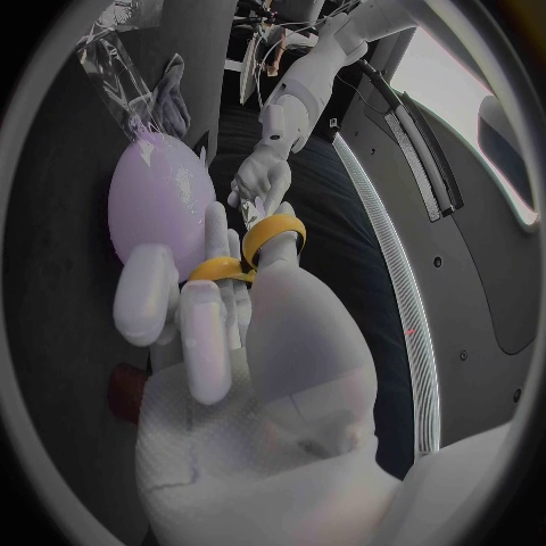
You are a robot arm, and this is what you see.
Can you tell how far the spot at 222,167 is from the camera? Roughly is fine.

The camera is 114 centimeters from the spot at 222,167.

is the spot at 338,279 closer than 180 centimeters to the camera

yes

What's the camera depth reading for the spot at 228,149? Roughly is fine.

About 128 centimeters from the camera.

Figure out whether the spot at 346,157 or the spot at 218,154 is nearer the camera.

Closer: the spot at 218,154

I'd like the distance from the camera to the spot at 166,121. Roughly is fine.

Roughly 18 centimeters from the viewpoint.

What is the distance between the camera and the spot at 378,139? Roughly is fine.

About 136 centimeters from the camera.

